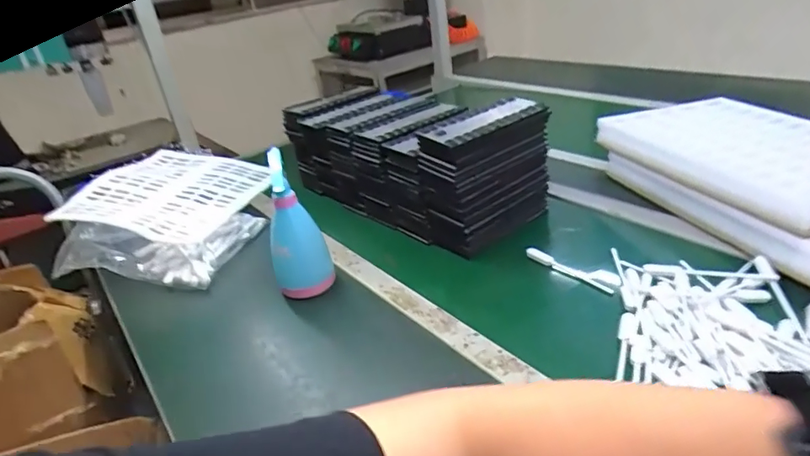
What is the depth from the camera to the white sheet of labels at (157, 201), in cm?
93.5
